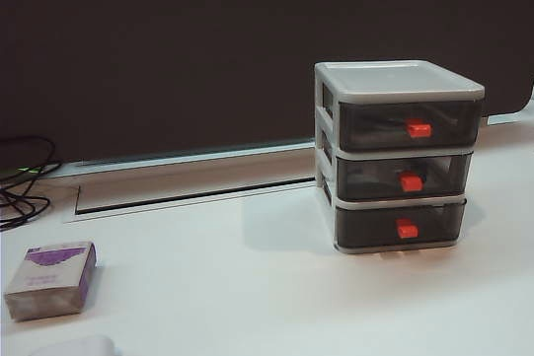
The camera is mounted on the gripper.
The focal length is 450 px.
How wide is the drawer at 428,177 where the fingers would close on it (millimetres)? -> 37 mm
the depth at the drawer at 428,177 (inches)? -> 17.0 in
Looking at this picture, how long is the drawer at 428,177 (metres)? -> 0.126 m
